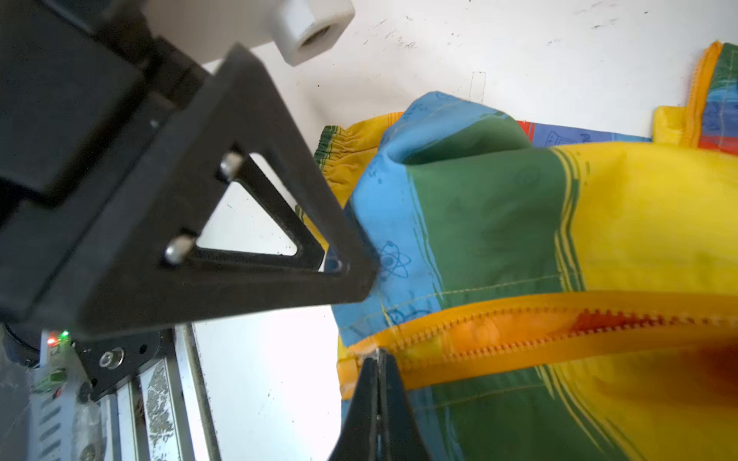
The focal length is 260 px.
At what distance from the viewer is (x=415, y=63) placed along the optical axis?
0.264m

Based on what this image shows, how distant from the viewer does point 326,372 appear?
0.173 metres

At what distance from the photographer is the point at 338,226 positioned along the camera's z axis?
9.2cm

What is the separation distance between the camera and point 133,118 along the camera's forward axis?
0.054m

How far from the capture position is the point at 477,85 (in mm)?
238

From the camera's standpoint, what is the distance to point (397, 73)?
0.862 ft

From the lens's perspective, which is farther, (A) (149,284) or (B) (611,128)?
(B) (611,128)

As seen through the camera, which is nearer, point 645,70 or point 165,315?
point 165,315

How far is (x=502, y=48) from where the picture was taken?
0.818ft

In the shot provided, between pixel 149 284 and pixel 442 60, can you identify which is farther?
pixel 442 60

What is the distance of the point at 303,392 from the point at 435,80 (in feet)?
0.884

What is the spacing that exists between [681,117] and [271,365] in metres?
0.331

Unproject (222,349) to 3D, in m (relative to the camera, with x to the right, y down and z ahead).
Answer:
(-0.117, 0.088, 0.193)

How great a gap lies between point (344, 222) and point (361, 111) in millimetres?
189

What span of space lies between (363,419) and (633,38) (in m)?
0.341

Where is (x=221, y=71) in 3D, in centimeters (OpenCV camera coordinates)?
(-3.4, -3.1, 5.7)

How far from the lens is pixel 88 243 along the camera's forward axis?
0.160ft
